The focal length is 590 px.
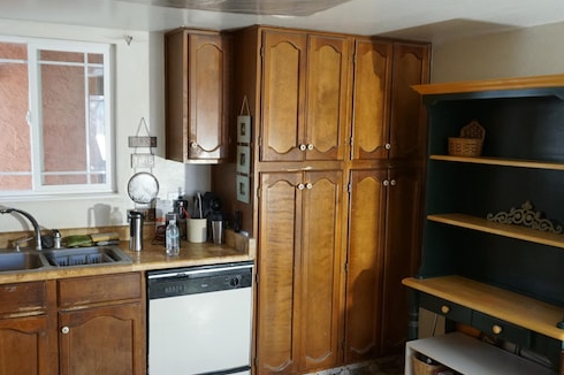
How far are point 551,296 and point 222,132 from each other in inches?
78.3

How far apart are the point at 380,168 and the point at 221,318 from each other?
4.39 feet

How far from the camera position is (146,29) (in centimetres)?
341

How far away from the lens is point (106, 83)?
11.5 ft

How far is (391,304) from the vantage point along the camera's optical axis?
12.5ft

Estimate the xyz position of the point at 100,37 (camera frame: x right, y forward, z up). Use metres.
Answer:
(-1.05, 3.41, 0.87)

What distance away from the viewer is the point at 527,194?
3131 millimetres

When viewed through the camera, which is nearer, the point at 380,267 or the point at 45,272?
the point at 45,272

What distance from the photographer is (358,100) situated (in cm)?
355

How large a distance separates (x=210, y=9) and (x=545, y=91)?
1519 millimetres

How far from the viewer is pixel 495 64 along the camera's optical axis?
3.38 metres

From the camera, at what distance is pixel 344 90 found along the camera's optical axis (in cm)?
350

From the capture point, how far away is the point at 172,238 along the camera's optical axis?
3235 millimetres

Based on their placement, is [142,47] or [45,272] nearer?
[45,272]

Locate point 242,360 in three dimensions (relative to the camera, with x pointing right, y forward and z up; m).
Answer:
(-0.23, 3.33, -0.98)

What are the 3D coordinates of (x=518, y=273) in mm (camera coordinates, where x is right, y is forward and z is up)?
(1278, 3184, -464)

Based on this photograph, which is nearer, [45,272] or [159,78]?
[45,272]

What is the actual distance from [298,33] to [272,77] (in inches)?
11.6

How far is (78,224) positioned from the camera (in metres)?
3.43

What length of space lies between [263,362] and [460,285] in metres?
1.22

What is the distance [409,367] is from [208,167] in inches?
67.4
